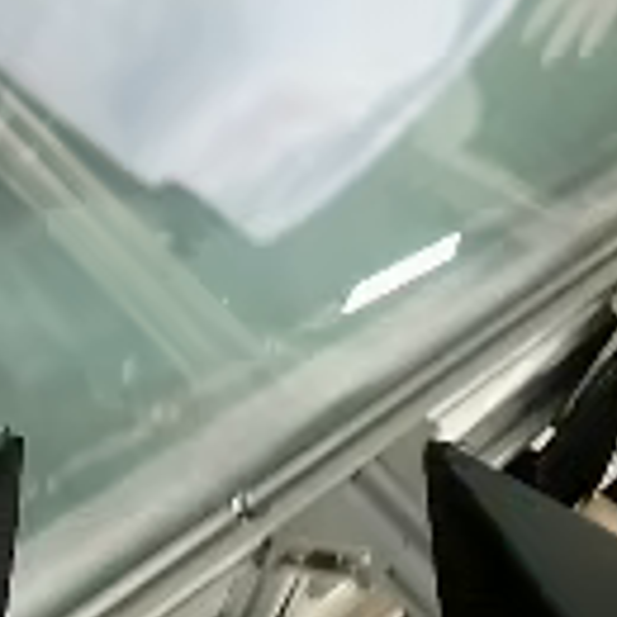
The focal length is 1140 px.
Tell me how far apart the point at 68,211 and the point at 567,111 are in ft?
0.626

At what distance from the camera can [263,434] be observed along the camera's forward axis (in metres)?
0.339

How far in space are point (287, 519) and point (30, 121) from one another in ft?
0.703

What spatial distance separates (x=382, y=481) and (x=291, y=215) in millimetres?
139

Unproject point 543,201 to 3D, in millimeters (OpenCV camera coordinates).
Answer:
(77, -35, 379)

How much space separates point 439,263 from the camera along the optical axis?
1.136ft

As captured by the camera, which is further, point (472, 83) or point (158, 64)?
point (472, 83)

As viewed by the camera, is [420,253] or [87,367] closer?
[87,367]

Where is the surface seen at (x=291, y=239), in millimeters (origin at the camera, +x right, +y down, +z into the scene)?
(-4, -16, 263)

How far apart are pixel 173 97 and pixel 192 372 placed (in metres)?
0.095

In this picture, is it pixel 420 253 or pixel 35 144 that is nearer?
pixel 35 144

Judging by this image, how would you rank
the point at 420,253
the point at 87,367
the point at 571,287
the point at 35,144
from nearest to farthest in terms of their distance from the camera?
1. the point at 35,144
2. the point at 87,367
3. the point at 420,253
4. the point at 571,287

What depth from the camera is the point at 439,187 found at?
1.001 feet

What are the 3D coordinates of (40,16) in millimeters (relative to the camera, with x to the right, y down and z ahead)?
(-37, -41, 156)

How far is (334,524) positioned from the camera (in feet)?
1.187

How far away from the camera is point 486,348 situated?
1.405 ft

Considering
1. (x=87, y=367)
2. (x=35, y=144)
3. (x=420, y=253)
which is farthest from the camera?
(x=420, y=253)

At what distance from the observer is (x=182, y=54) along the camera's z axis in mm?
187

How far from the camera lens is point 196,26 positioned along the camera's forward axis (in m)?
0.185

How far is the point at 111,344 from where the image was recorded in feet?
0.766

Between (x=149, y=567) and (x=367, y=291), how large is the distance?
4.12 inches

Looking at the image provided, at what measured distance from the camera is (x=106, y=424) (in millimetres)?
258

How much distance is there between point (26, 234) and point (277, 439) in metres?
0.175
